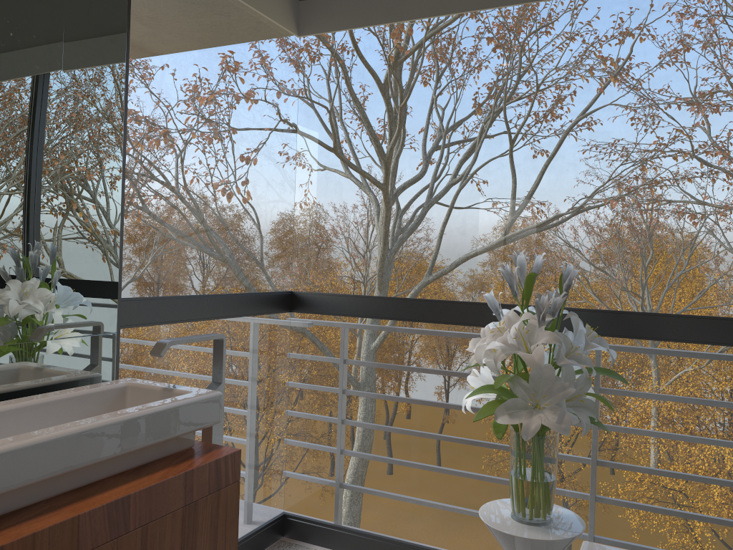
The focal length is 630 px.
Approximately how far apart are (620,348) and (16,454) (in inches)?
204

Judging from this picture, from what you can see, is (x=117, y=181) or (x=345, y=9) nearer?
(x=117, y=181)

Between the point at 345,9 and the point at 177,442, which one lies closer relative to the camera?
the point at 177,442

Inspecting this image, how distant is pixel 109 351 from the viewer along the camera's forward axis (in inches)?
73.6

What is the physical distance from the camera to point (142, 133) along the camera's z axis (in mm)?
10999

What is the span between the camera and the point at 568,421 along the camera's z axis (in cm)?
168

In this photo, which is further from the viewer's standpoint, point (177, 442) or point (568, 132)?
point (568, 132)

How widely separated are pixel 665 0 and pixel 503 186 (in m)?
1.55

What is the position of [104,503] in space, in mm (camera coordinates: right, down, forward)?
(-534, 478, 1295)

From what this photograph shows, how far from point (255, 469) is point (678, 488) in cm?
2106

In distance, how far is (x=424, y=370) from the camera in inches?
264

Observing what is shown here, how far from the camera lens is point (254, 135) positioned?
5.15 metres

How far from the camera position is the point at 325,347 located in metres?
15.3

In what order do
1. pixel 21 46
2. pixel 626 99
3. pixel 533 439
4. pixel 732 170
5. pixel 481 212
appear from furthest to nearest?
pixel 732 170 > pixel 481 212 > pixel 626 99 > pixel 533 439 > pixel 21 46

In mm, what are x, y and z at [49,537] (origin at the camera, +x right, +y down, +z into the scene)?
(-589, 499, 1178)

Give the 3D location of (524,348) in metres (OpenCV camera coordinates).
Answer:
(0.45, 0.23, 1.81)

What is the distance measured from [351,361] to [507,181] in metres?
3.30

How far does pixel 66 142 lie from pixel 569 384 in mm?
1504

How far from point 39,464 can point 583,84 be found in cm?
404

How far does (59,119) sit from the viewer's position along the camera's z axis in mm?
1674

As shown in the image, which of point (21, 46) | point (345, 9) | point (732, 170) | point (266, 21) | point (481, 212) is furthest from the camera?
point (732, 170)

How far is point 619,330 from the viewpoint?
2195 millimetres

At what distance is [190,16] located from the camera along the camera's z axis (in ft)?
24.3
